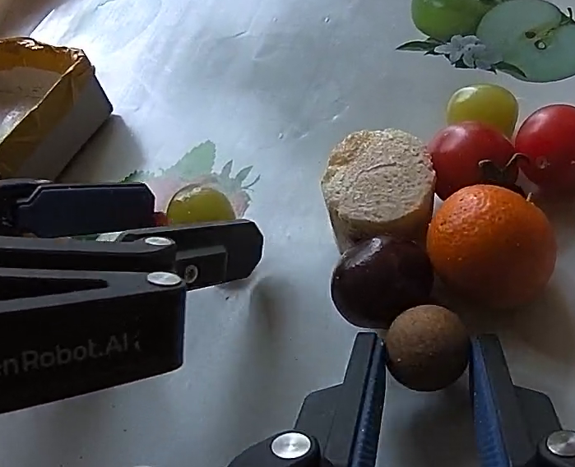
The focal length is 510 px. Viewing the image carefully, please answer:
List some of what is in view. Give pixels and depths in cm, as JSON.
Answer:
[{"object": "small brown round fruit", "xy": [428, 349], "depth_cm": 11.0}, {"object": "pale bread-like chunk", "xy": [382, 188], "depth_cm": 14.5}, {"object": "dark plum", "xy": [382, 283], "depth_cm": 13.0}, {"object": "mandarin", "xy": [490, 246], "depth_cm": 11.6}]

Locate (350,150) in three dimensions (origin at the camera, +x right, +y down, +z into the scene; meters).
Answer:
(0.019, -0.026, 0.156)

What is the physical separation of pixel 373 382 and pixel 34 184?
135mm

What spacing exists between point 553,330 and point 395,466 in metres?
0.057

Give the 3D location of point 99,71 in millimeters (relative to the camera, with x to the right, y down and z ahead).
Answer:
(-123, -97, 291)

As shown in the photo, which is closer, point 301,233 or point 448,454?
point 448,454

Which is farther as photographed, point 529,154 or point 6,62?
point 6,62

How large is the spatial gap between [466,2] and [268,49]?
0.099 meters

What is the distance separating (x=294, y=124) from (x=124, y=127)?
9.9cm

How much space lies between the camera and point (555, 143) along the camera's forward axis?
13.6 centimetres

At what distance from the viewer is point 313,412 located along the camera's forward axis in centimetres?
9.2

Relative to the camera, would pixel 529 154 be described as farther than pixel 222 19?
No

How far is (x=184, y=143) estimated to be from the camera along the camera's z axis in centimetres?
22.7

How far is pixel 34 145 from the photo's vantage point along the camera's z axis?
0.223 m

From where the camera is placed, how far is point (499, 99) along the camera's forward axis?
16.0 cm

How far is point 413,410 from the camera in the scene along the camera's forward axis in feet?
0.410

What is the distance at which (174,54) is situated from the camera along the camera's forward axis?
0.267m

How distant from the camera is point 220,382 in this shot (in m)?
0.151
